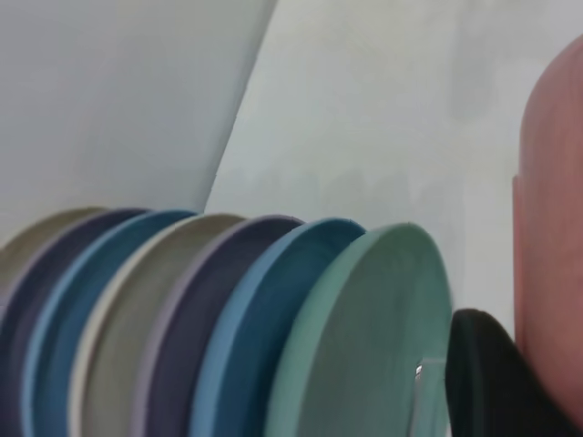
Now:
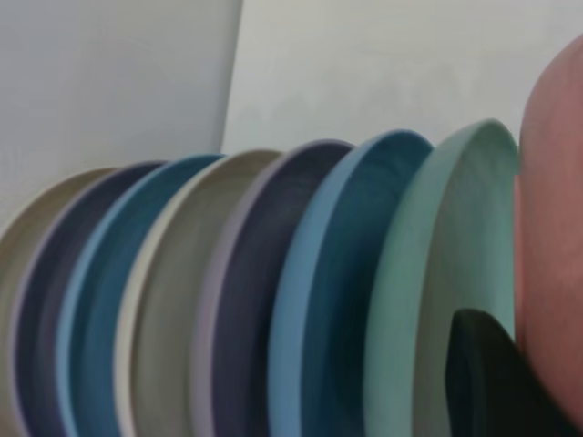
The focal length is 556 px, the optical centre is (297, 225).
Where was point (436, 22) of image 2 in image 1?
[404, 127]
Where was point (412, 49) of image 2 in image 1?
[381, 146]
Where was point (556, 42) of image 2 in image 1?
[497, 161]
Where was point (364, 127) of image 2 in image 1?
[331, 204]
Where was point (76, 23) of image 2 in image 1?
[98, 77]
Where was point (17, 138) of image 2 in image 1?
[26, 166]
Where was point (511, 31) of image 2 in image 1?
[463, 146]
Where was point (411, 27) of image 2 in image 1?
[383, 128]
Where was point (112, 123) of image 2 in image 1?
[112, 165]
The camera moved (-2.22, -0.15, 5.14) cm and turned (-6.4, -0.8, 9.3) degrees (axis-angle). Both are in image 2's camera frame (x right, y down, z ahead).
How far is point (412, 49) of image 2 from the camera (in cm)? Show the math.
Match in image 1: (381, 146)
Lens distortion: small
Without the rotation = (381, 146) rotated by (6.4, 0.8, -9.3) degrees = (372, 68)
Disparity in x = 372 - 412 = -40 px
Pixels from centre = 372 - 297 = 75 px
Depth = (focal length * move right - pixels from centre * move ahead) / disparity = (556 * (-2.22) - 75 * 5.14) / (-40) = (-1234.32 - 385.5) / (-40) = -1619.82 / (-40) = 40.5 cm
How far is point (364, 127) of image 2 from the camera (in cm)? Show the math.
Match in image 1: (331, 204)
Lens distortion: small
Without the rotation = (331, 204) rotated by (6.4, 0.8, -9.3) degrees = (330, 136)
Disparity in x = 330 - 364 = -34 px
Pixels from centre = 330 - 297 = 33 px
Depth = (focal length * move right - pixels from centre * move ahead) / disparity = (556 * (-2.22) - 33 * 5.14) / (-34) = (-1234.32 - 169.62) / (-34) = -1403.94 / (-34) = 41.3 cm
